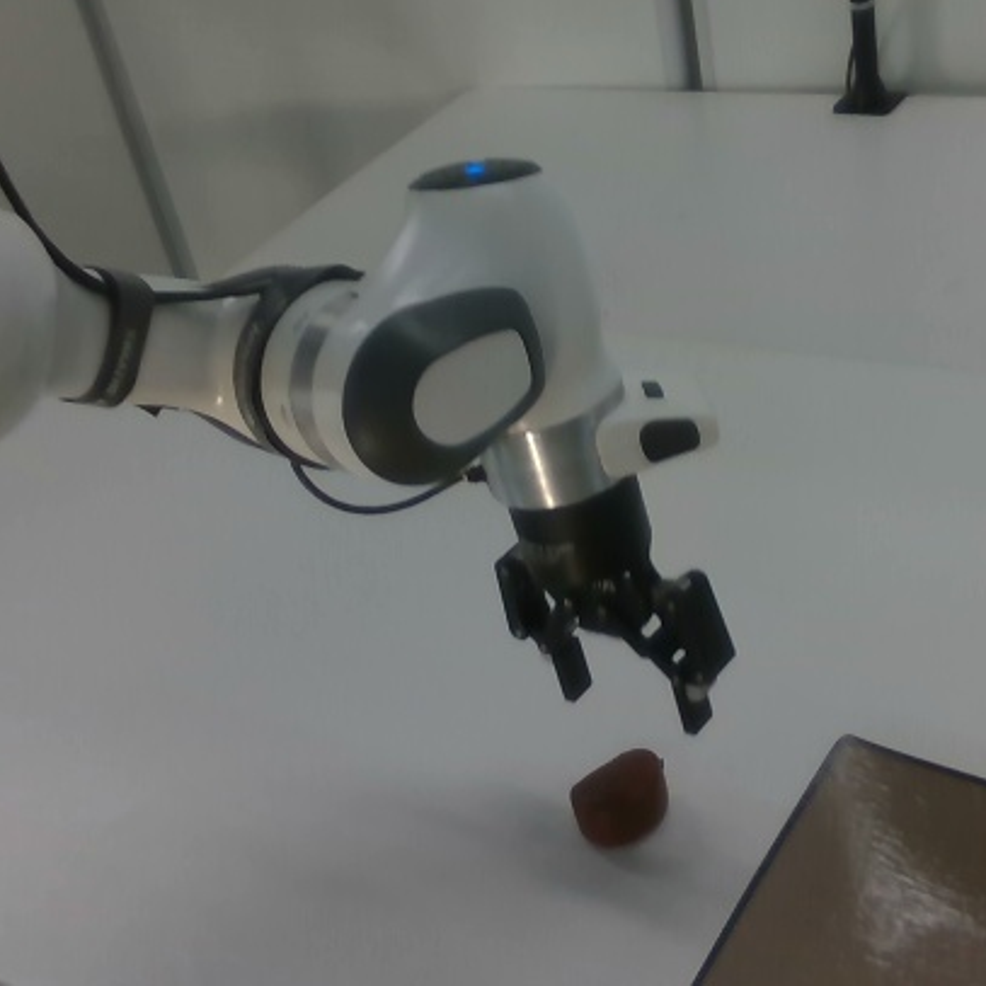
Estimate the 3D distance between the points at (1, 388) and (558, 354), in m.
0.290
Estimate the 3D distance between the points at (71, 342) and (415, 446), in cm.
16.4
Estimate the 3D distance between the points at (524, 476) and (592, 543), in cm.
5.7
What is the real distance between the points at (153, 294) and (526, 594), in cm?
30.3
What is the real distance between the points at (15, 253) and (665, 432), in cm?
35.5
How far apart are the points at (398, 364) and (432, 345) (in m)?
0.019
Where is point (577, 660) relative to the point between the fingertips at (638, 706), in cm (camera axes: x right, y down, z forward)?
-3.6, -2.4, 2.1
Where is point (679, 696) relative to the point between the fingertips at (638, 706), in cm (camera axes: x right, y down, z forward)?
2.1, -1.5, -4.8
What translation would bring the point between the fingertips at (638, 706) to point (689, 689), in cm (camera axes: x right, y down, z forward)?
2.6, -2.0, -5.0
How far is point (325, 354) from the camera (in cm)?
69.0
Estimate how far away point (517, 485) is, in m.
0.782
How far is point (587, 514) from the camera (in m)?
0.792
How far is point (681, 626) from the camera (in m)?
0.807
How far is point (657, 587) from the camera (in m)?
0.816
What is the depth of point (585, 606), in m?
0.853
